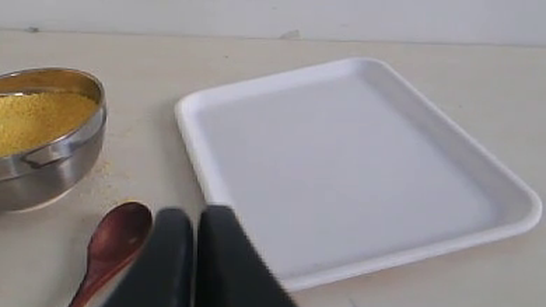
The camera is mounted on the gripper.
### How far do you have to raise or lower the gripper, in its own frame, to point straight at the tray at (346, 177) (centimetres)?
Go 17.0 cm down.

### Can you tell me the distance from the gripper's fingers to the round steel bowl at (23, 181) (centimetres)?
The gap is 36.4 cm.

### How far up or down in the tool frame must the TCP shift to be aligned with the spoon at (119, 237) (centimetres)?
It's 19.3 cm down in the gripper's frame.

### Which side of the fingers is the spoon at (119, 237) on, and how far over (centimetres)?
4.9 cm left, roughly.

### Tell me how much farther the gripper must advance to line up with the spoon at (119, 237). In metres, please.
0.293 m more.

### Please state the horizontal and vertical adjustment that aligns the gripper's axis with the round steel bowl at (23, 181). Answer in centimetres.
Go 11.4 cm left and 15.8 cm down.

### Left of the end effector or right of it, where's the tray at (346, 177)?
Going by the photo, right.

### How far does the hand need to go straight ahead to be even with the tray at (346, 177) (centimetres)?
About 33.3 cm.

